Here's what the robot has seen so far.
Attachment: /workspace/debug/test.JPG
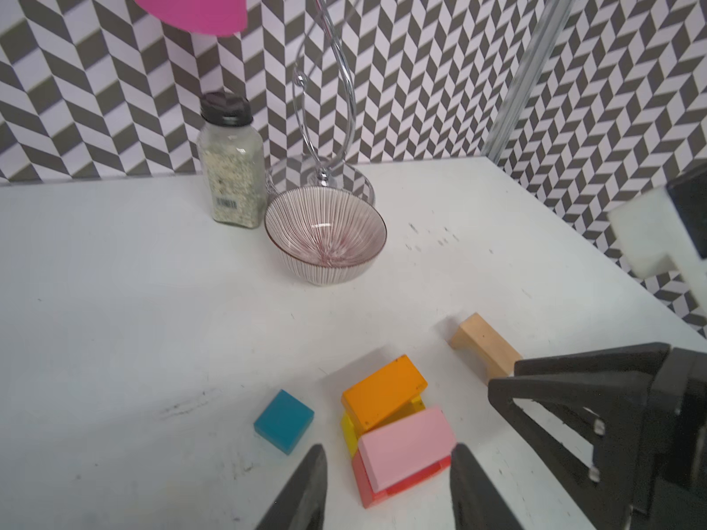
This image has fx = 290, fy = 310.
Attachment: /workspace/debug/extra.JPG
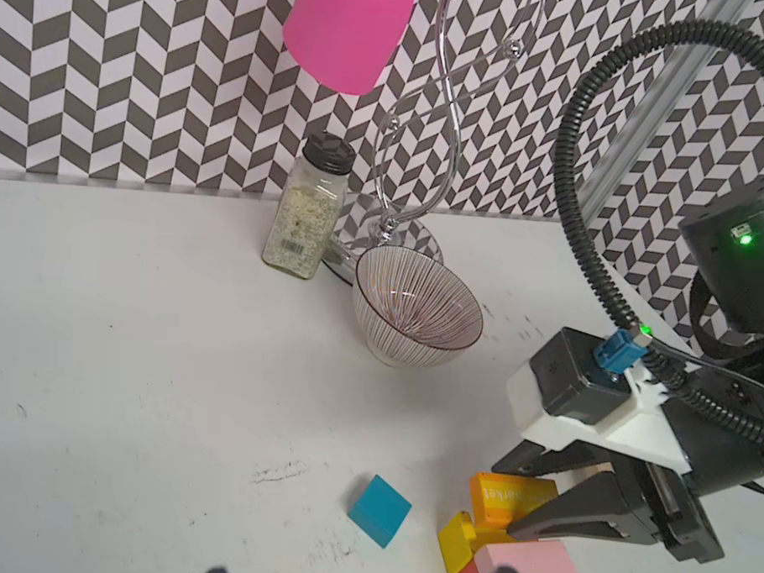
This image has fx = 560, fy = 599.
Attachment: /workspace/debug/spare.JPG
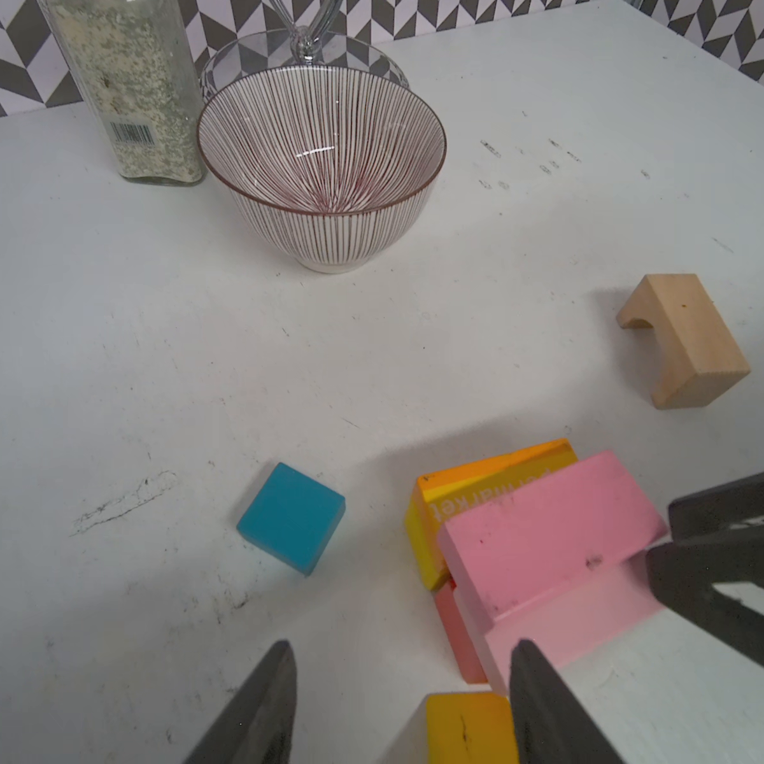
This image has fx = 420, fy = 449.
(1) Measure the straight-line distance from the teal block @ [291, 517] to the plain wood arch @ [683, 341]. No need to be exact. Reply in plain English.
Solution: Best guess: 0.19 m.
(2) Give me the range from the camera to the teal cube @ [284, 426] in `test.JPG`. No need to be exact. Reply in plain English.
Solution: About 0.21 m from the camera.
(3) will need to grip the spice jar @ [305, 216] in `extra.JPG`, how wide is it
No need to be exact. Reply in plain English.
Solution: Around 0.05 m across.
